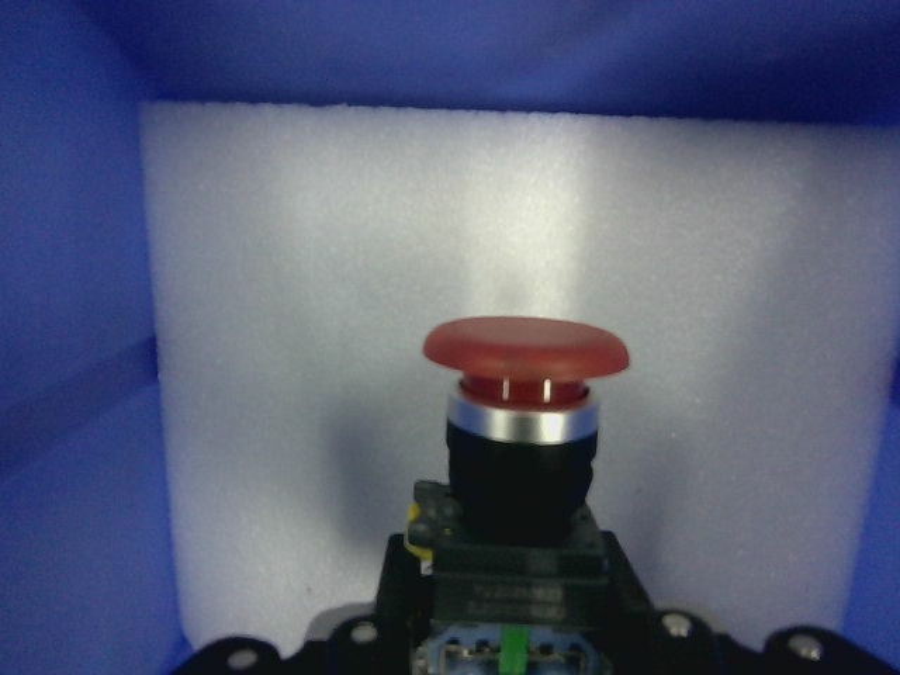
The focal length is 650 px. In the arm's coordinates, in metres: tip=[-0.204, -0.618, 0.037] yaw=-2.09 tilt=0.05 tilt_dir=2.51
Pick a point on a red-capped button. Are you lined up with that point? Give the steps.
Red-capped button: pixel (529, 362)
Going straight down, the gripper lands at: (500, 572)
Offset right in the image ≈ 0.004 m
Offset up in the image ≈ 0.058 m
Image right, in the arm's axes = (cos(yaw), sin(yaw)) = (cos(-2.09), sin(-2.09)) = (-0.496, -0.868)
Image up, in the arm's axes = (-sin(yaw), cos(yaw)) = (0.868, -0.496)
Move = offset right * image right + offset up * image up = 0.004 * (-0.496, -0.868) + 0.058 * (0.868, -0.496) = (0.048, -0.032) m
Goal = tip + move = (-0.204, -0.618) + (0.048, -0.032) = (-0.156, -0.650) m
Distance to move = sqrt(0.048^2 + (-0.032)^2) = 0.058 m
Lined up (within 0.02 m)? 0.058 >= 0.02, so no
